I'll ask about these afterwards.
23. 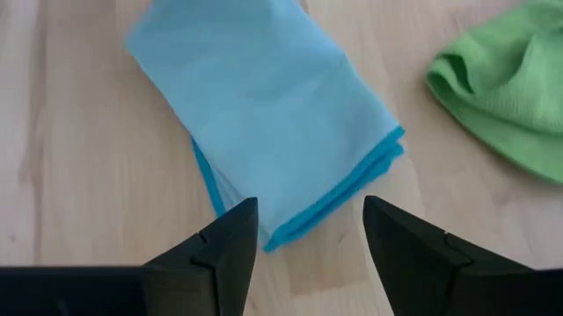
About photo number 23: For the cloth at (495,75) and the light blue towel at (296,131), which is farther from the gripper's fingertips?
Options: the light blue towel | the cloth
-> the cloth
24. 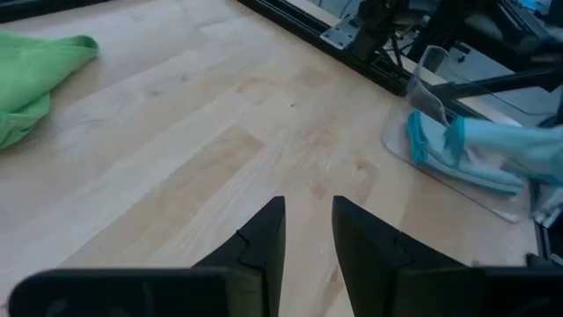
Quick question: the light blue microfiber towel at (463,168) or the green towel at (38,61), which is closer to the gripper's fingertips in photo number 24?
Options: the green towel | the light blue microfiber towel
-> the green towel
